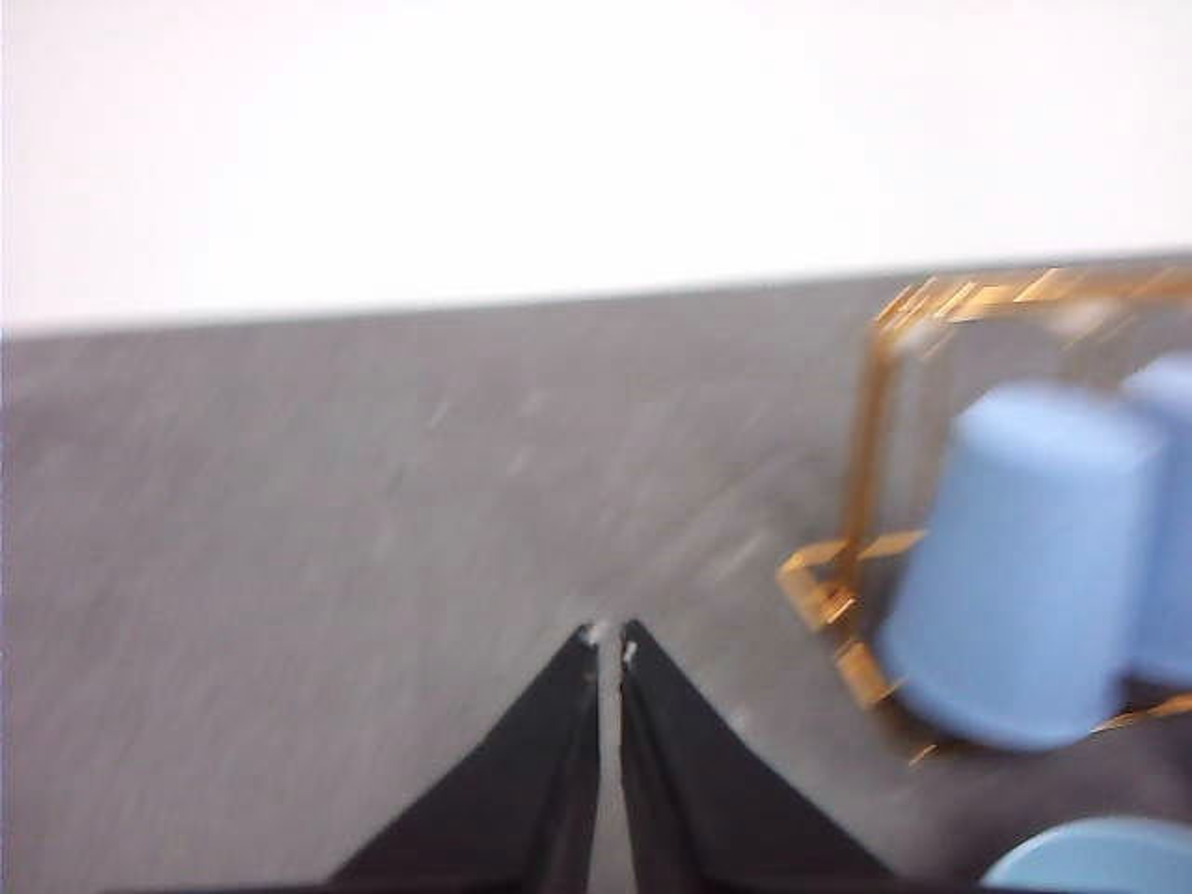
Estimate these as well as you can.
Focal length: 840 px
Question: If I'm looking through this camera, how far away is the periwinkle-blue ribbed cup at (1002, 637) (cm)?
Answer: Approx. 28.4 centimeters.

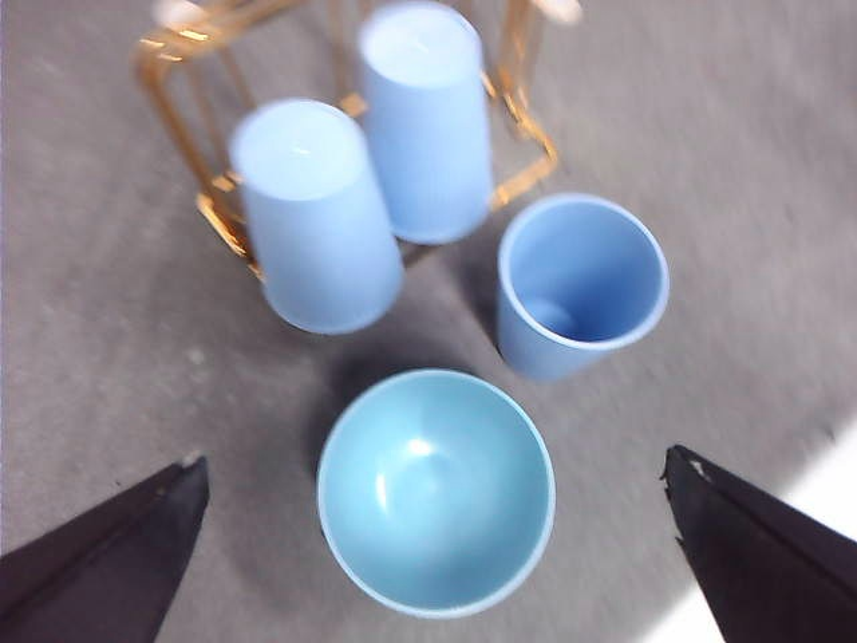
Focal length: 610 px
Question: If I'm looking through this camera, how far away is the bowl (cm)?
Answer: Approx. 36.0 centimeters.

